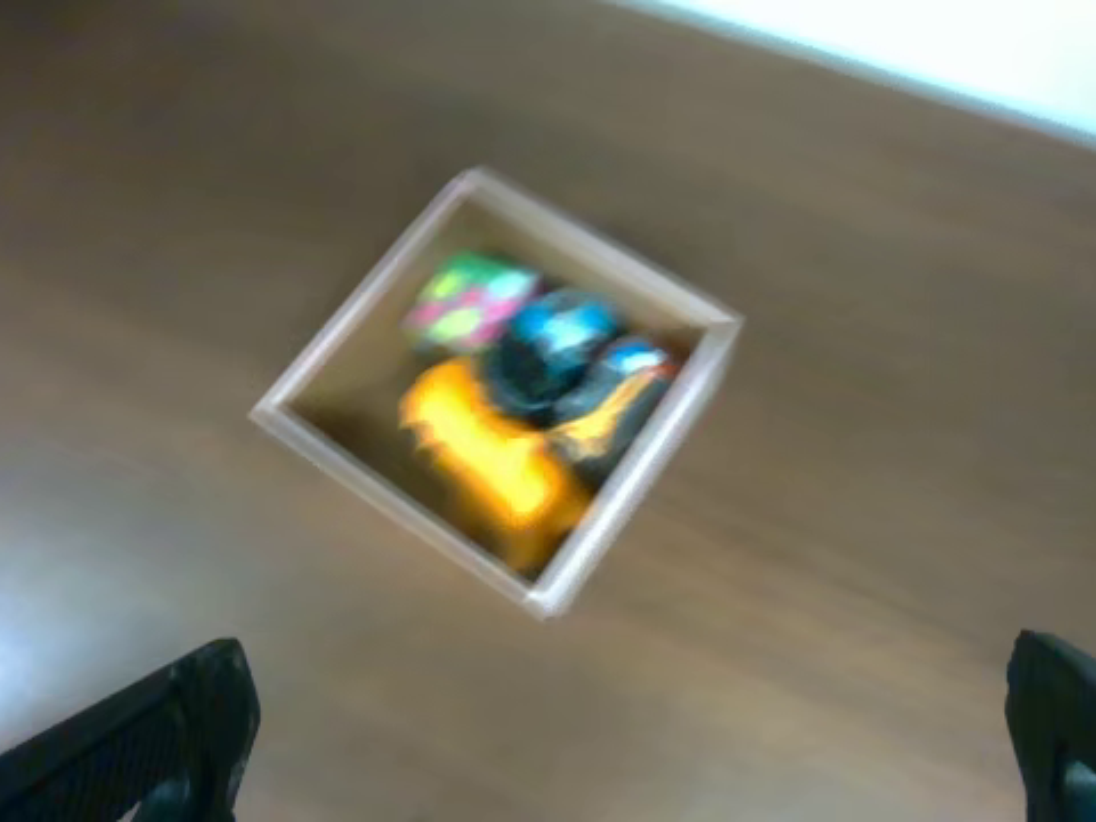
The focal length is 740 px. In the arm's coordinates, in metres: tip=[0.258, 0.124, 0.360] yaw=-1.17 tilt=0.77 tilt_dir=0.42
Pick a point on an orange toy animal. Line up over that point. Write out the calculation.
Orange toy animal: at (521, 501)
Where the gripper would land: (621, 673)
Gap right in the image: about -0.056 m
Gap up in the image: about 0.091 m
Image right, in the arm's axes = (cos(yaw), sin(yaw)) = (cos(-1.17), sin(-1.17)) = (0.390, -0.921)
Image up, in the arm's axes = (-sin(yaw), cos(yaw)) = (0.921, 0.390)
Move = gap right * image right + gap up * image up = -0.056 * (0.390, -0.921) + 0.091 * (0.921, 0.390) = (0.062, 0.087) m
Target = tip + move = (0.258, 0.124) + (0.062, 0.087) = (0.320, 0.211) m
Length of the move = sqrt(0.062^2 + 0.087^2) = 0.107 m
Lined up already (within 0.02 m)? 0.107 >= 0.02, so no
